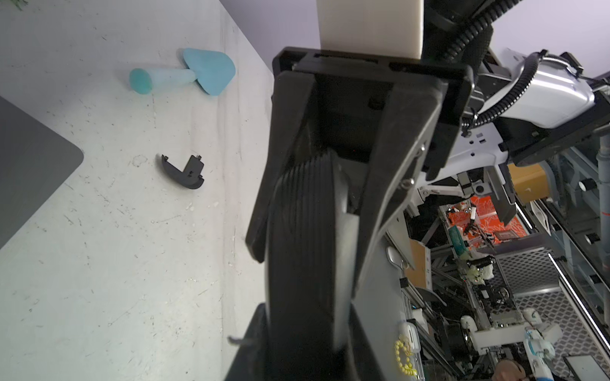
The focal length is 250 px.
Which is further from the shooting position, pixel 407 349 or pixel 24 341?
pixel 407 349

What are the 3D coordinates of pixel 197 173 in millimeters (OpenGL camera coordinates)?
(-135, 21, -322)

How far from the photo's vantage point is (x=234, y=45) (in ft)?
1.663

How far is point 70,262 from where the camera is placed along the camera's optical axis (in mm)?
199

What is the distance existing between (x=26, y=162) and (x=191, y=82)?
21.1 cm

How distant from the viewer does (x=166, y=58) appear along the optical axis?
0.345 meters

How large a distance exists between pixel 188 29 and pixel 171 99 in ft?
0.502

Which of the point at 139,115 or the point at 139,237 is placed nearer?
the point at 139,237

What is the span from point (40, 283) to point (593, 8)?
97.0 centimetres

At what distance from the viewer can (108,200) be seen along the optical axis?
0.764 feet

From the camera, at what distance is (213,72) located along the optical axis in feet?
1.300

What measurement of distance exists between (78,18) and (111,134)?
127mm

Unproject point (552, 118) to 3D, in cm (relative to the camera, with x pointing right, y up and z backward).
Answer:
(30.3, 8.3, -30.2)

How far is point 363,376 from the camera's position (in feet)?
0.218

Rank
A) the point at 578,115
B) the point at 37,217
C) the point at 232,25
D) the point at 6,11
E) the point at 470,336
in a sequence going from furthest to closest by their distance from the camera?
the point at 470,336
the point at 232,25
the point at 578,115
the point at 6,11
the point at 37,217

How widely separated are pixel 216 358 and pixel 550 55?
1.545 ft

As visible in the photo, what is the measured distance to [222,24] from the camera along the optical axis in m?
0.496

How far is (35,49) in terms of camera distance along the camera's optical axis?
0.221 meters

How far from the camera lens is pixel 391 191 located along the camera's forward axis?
101mm

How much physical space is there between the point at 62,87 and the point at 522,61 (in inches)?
18.04

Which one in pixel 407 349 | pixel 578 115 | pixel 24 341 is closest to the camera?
pixel 24 341

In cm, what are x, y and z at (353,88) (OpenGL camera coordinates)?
(2.3, 4.7, -12.1)

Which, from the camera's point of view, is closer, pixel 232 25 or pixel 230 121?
pixel 230 121
